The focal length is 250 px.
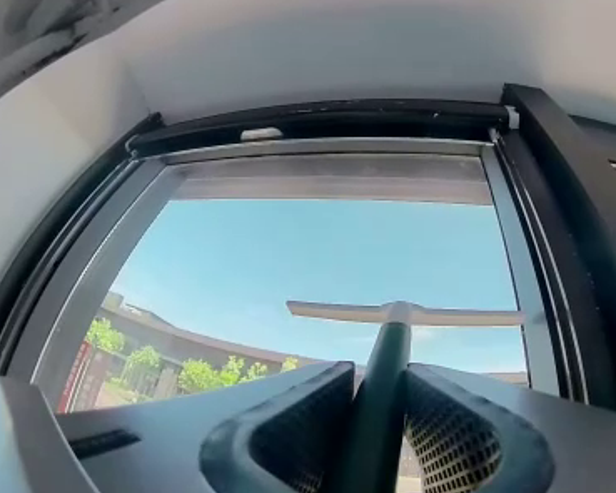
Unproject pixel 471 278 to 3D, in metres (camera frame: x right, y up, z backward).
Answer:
(0.197, -0.041, -0.264)

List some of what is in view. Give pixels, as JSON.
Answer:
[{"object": "blade", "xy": [413, 311]}]

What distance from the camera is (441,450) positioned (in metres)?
0.067

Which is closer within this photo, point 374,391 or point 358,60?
point 374,391

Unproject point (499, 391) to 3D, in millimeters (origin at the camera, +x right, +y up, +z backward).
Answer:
(59, -49, -59)

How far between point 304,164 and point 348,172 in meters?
0.102

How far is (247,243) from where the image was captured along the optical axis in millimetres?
419

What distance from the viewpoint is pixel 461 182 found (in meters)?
0.358

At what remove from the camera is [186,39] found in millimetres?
474

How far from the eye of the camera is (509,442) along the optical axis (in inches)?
1.53

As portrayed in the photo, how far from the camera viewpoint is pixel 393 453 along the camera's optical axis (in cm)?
7.2

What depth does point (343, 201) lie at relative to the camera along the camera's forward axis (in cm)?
41.5

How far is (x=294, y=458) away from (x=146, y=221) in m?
0.614

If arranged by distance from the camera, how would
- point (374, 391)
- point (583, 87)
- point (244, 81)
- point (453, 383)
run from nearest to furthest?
1. point (453, 383)
2. point (374, 391)
3. point (583, 87)
4. point (244, 81)

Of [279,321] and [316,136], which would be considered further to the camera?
[316,136]

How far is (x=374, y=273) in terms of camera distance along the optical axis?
1.037ft

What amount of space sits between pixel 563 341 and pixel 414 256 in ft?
0.668

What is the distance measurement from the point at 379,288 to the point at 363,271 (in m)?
0.033
